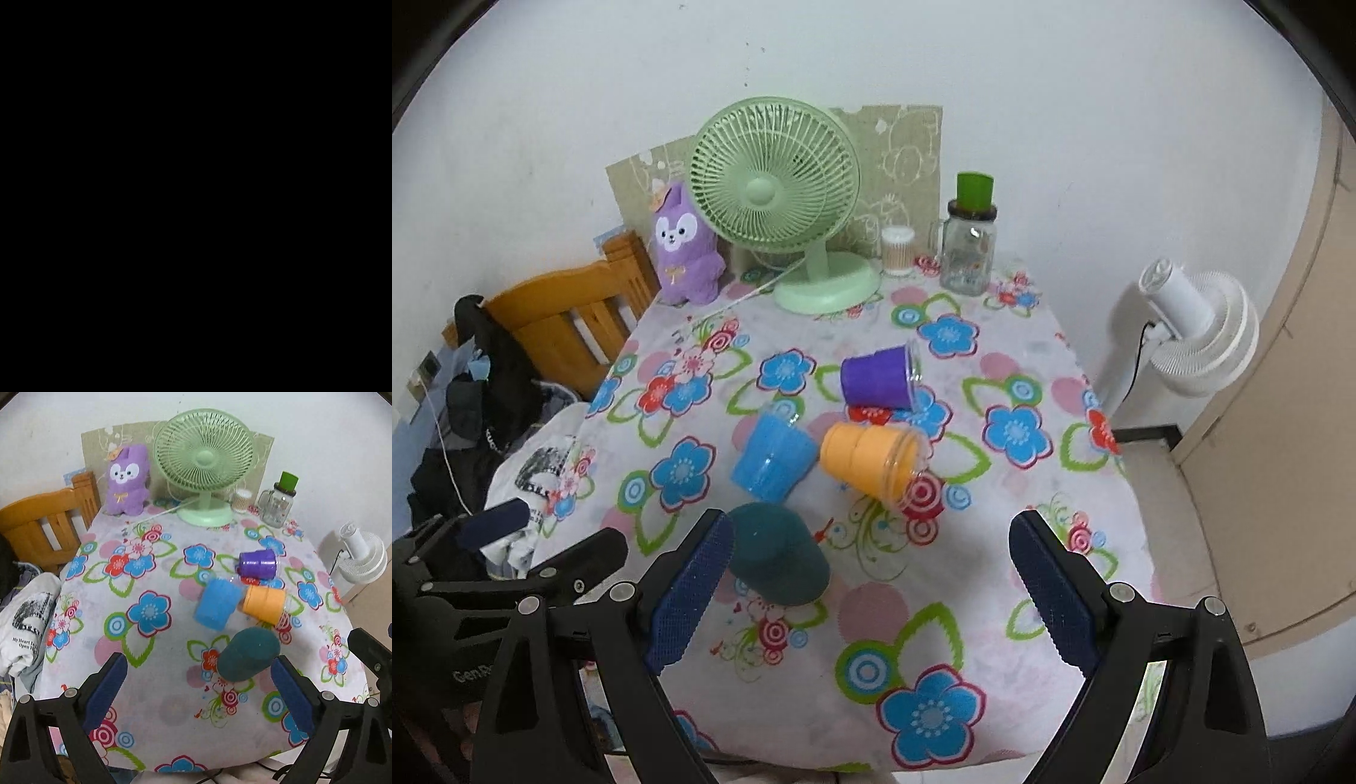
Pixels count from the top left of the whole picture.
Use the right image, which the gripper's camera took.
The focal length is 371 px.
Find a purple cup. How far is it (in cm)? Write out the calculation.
Pixel: (879, 379)
Endpoints: (840, 383), (912, 376)
Size in the image = sqrt((912 - 840)**2 + (383 - 376)**2) = 72 px
Real size ~ 7.7 cm
Depth = focal length * real size / size in the image = 371 * 7.7 / 72 = 39.7 cm
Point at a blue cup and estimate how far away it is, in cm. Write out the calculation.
Pixel: (772, 457)
Endpoints: (744, 491), (798, 427)
Size in the image = sqrt((798 - 744)**2 + (491 - 427)**2) = 84 px
Real size ~ 7.6 cm
Depth = focal length * real size / size in the image = 371 * 7.6 / 84 = 33.6 cm
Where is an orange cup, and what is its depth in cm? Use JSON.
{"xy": [871, 460], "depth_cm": 30.8}
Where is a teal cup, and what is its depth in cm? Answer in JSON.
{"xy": [778, 558], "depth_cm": 21.5}
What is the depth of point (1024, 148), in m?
0.48
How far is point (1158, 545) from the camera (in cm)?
94.7
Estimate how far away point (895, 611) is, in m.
0.28
